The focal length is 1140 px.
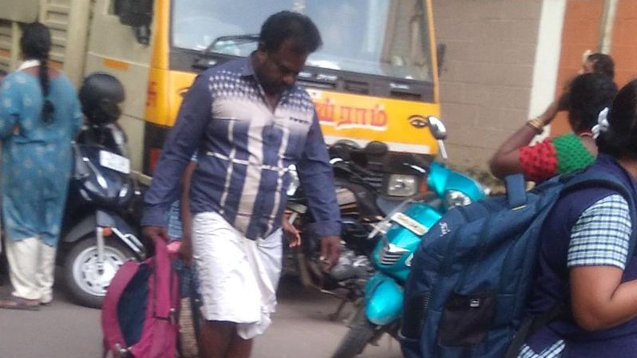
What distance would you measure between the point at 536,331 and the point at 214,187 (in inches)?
76.8

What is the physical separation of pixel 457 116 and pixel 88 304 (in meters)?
6.45

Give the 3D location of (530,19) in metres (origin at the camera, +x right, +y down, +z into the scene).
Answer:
(2.14, -1.62, 11.73)

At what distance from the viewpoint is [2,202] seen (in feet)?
21.9

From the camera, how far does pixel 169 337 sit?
4.62 metres

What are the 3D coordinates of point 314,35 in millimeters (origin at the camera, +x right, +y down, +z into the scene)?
(-18, -568, 4525)

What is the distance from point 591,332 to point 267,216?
2041 mm

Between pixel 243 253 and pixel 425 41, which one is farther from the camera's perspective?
pixel 425 41

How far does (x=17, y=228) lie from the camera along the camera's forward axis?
6.64 m

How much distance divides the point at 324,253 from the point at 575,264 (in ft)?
7.11

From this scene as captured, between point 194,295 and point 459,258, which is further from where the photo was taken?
point 194,295

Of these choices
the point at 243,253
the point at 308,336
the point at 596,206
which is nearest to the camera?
the point at 596,206

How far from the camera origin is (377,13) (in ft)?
25.8

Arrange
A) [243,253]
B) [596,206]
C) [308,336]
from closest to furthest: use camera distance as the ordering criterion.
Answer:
[596,206]
[243,253]
[308,336]

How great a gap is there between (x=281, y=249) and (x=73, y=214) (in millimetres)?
2750

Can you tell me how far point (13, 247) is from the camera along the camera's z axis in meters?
6.69

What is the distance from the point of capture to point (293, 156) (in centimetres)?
474

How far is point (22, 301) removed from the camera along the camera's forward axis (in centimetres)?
685

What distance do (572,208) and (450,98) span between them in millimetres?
10000

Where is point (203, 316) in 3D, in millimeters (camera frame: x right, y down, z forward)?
(-463, 555, 4611)

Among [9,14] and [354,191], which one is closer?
[354,191]

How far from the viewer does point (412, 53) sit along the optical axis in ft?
26.1

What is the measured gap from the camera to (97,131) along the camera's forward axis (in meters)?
7.46
